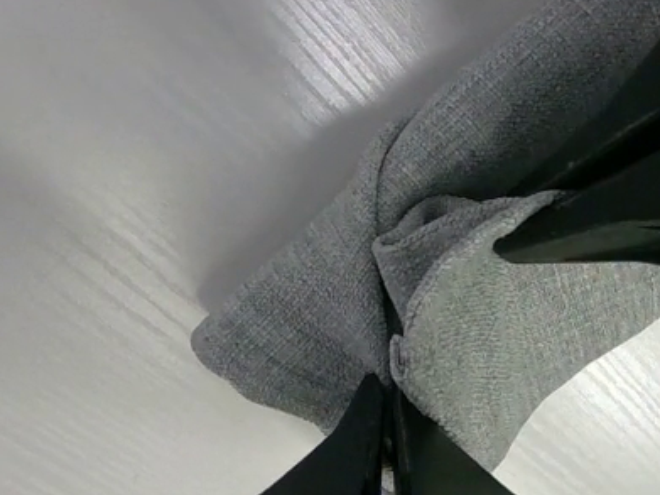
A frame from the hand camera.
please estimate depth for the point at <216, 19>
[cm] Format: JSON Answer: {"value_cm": 14.6}
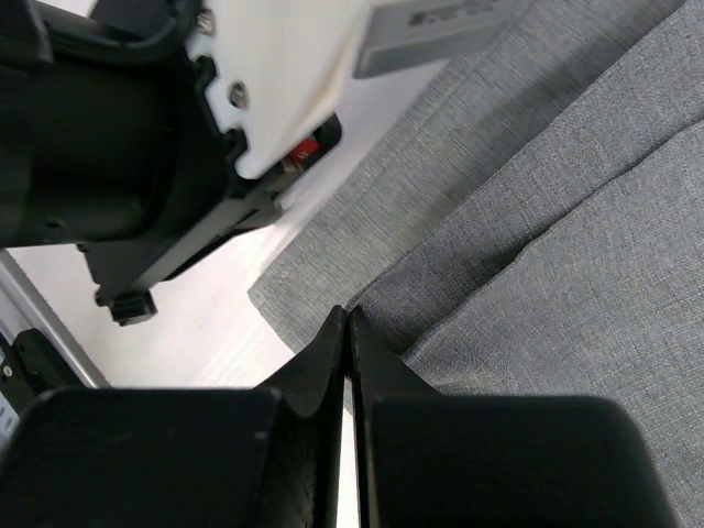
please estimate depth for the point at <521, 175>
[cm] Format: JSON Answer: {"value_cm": 16.1}
